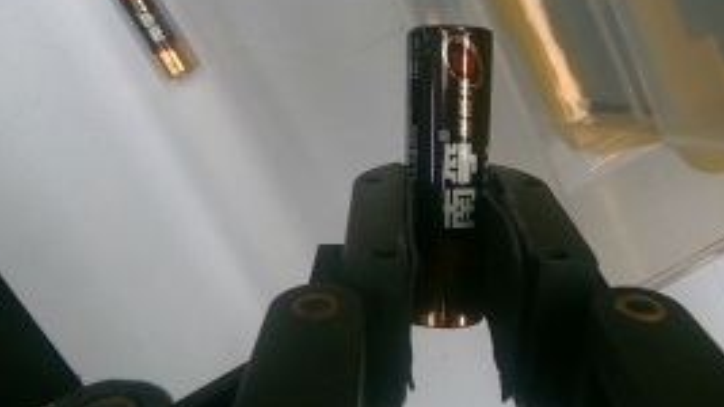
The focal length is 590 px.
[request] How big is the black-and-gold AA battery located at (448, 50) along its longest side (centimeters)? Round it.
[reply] 5 cm
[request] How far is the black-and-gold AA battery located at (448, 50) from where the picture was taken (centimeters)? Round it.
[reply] 10 cm
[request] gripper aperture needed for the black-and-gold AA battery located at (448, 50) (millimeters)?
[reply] 14 mm
